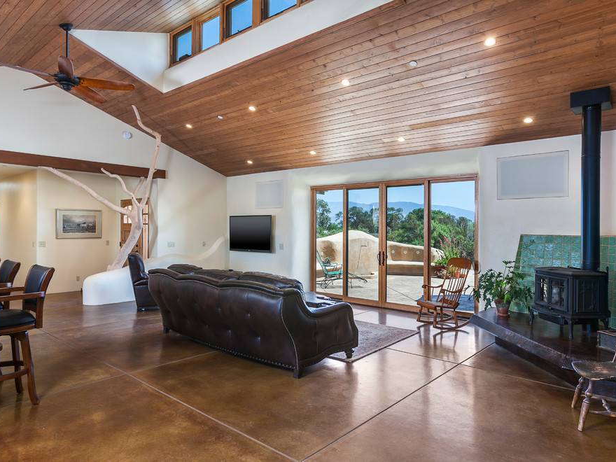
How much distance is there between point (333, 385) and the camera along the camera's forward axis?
3.58 meters

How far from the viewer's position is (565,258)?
5.20 m

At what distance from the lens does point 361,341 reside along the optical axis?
5004 millimetres

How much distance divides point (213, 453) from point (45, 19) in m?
5.43

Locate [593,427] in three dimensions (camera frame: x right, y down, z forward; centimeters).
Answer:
(198, 136, 280)

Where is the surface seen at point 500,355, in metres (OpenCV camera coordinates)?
(2.14, 1.38, 4.49)

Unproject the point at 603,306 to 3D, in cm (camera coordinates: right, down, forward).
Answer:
(301, 77, 410)

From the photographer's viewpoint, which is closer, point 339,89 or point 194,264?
point 339,89

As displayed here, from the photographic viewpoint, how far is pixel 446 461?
7.81 ft

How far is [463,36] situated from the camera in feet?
12.8

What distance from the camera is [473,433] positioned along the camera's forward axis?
8.91 ft

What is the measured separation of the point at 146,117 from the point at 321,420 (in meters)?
6.69

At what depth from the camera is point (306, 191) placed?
881 centimetres

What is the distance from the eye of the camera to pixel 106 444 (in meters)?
2.58

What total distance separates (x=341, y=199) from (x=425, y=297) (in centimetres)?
258

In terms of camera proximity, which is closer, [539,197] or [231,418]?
[231,418]

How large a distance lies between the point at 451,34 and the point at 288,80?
85.5 inches

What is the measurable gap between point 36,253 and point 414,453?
8646mm

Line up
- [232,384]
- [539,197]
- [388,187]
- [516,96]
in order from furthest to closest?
[388,187] > [539,197] > [516,96] > [232,384]

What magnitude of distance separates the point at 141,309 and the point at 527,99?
6.48m

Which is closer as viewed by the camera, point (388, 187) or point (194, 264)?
point (388, 187)

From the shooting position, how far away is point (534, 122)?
5.11 meters

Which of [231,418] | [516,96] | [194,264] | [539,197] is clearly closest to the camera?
[231,418]
